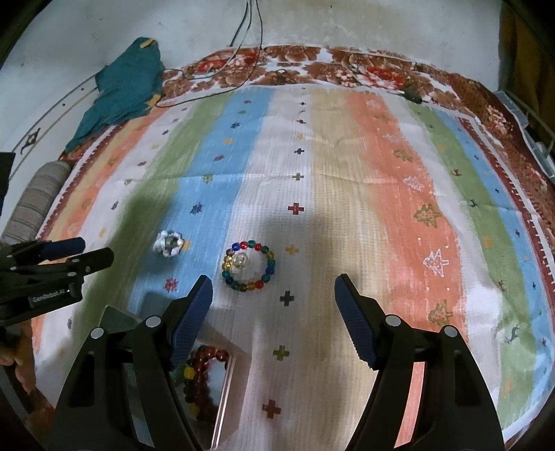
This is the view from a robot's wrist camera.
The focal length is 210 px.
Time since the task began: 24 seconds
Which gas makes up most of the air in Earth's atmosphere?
Nitrogen
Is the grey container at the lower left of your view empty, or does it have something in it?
It has some colourful beaded items in it.
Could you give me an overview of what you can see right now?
You are looking down at a surface covered with a cloth of wide pastel stripes dotted with small star and flower shapes. A loop of colourful beads and a small bunch of pale items lie on it, with a grey container of beaded things at the lower left. Black gripper parts show at the bottom and left edges, and a teal cloth lies at the top left near a dark cable.
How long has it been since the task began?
It has been 24 seconds since the task began.
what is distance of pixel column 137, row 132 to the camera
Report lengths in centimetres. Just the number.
47.4
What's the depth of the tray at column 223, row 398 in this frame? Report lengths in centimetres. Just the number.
15.0
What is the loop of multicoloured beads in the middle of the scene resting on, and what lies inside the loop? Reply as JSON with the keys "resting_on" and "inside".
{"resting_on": "striped cloth", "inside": "small whitish item"}
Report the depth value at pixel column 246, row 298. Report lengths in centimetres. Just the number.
21.5
